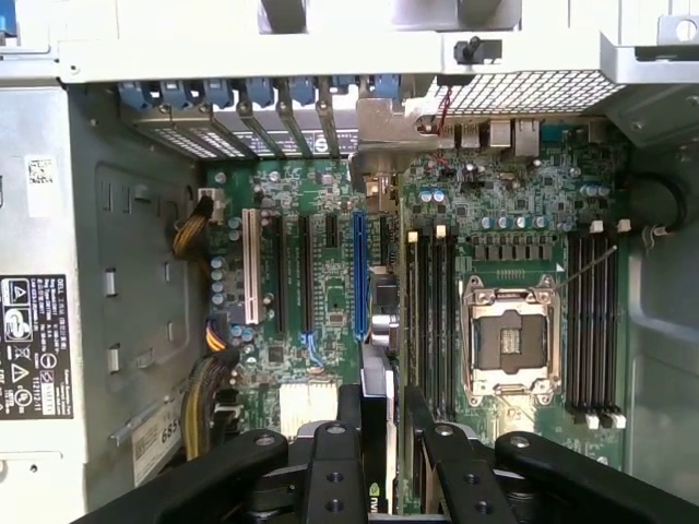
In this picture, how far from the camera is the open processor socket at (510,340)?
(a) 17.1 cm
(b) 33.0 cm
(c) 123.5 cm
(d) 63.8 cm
b
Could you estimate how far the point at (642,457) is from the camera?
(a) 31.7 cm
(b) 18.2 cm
a
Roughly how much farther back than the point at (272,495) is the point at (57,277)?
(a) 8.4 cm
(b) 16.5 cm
a
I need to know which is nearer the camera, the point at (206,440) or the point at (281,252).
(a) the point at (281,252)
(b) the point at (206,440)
b
